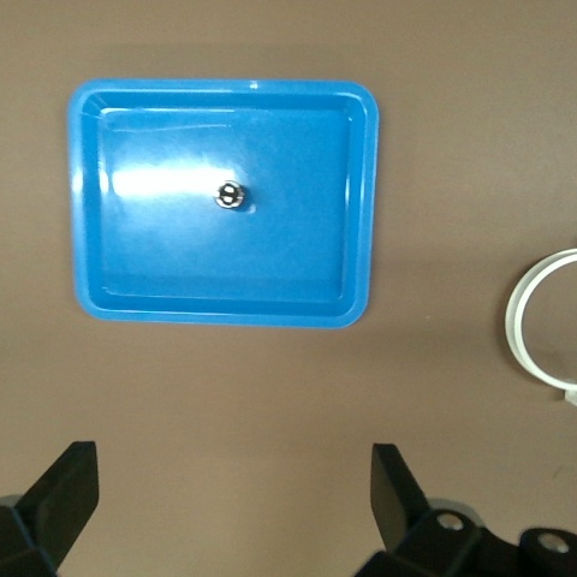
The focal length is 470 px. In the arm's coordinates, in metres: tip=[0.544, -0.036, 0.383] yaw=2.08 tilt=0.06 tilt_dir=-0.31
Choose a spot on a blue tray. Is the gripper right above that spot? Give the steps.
Blue tray: at (165, 253)
Where the gripper would land: (270, 303)
Offset right in the picture ≈ -0.123 m
Offset up in the picture ≈ 0.061 m
Picture right, in the arm's axes = (cos(yaw), sin(yaw)) = (cos(2.08), sin(2.08)) = (-0.487, 0.873)
Picture up, in the arm's axes = (-sin(yaw), cos(yaw)) = (-0.873, -0.487)
Move = offset right × picture right + offset up × picture up = -0.123 × (-0.487, 0.873) + 0.061 × (-0.873, -0.487) = (0.007, -0.137) m
Goal = tip + move = (0.544, -0.036) + (0.007, -0.137) = (0.551, -0.173) m
Length of the move = √(0.007² + (-0.137)²) = 0.137 m
Lined up (within 0.02 m)? 0.137 ≥ 0.02, so no
